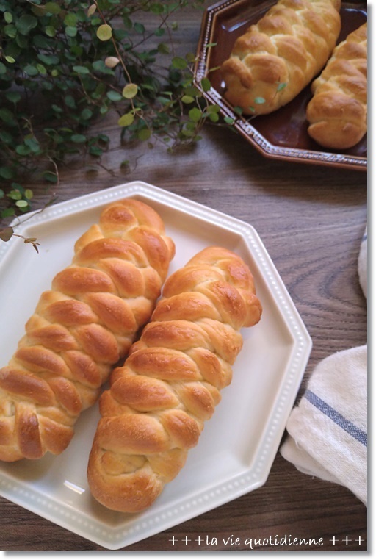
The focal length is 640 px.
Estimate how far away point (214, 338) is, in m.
0.409
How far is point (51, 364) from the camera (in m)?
0.401
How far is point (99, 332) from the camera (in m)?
0.412
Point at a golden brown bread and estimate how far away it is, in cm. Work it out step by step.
Position in the image: (171, 379)
Opposite edges: (109, 507), (233, 253)
Size in pixels = √((233 − 109)² + (507 − 253)²) = 283 px
Actual size ≈ 17.5 cm
Depth = focal length × actual size ÷ size in pixels = 640 × 17.5 ÷ 283 = 39.6 cm
